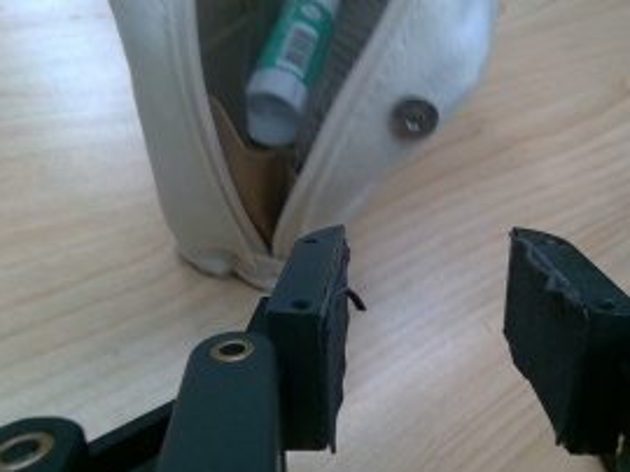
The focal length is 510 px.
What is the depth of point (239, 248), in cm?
14.9
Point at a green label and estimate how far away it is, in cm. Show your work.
Position in the image: (292, 54)
Edge pixels: (275, 28), (325, 48)
Size in the image = √((325 - 275)² + (48 - 28)²) = 54 px
Actual size ≈ 2.1 cm
Depth = focal length · actual size / size in the image = 510 · 2.1 / 54 = 19.8 cm
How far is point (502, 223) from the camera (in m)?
0.213
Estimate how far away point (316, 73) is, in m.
0.195
